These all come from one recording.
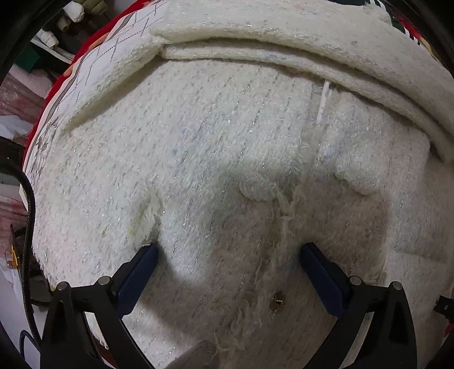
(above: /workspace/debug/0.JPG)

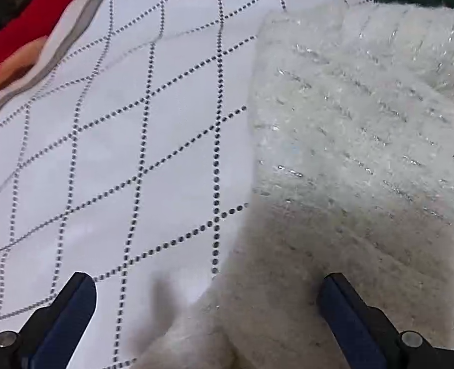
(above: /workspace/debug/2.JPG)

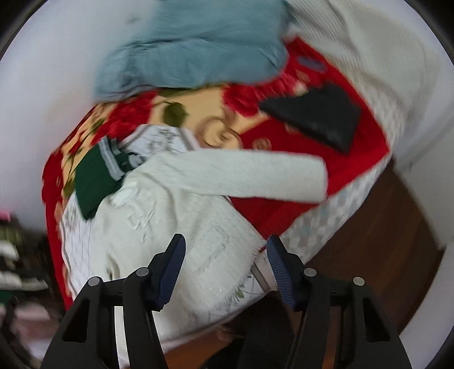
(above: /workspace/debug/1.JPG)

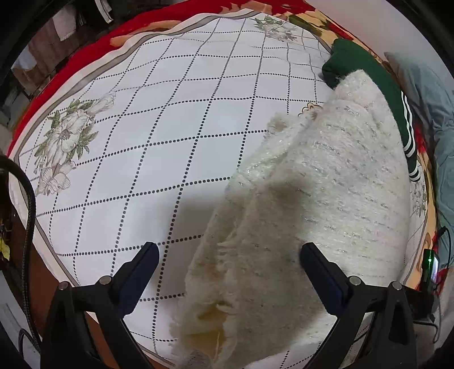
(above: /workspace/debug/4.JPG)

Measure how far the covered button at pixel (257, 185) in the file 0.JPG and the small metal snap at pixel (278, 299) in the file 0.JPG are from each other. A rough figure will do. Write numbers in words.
Seventy-five millimetres.
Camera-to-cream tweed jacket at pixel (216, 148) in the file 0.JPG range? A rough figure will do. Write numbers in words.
One hundred nine millimetres.
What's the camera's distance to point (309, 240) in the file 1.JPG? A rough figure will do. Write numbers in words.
Three hundred eighty millimetres.
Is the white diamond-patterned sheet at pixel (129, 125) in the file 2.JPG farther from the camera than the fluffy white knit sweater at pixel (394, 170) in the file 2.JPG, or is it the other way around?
The white diamond-patterned sheet.
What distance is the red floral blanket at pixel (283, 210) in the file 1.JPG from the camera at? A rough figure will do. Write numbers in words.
Three hundred ninety-four millimetres.
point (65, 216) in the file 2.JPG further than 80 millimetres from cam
Yes.
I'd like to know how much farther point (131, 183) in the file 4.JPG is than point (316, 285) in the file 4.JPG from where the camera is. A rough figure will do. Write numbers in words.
Seventy-four millimetres.
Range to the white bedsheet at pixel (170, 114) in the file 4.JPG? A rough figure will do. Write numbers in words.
One hundred seventy-six millimetres.
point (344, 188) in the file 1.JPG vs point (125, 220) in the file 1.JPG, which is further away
Point (125, 220) in the file 1.JPG.
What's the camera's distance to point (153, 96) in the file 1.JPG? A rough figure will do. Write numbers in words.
Six hundred seventy-one millimetres.
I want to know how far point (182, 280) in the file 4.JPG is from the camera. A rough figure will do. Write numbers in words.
One hundred forty-five millimetres.
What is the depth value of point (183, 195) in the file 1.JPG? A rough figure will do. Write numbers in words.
Four hundred seventy-seven millimetres.
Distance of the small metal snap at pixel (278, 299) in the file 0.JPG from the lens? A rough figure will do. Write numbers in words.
Ninety-three millimetres.
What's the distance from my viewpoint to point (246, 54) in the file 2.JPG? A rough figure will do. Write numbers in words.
One hundred ninety-three millimetres.
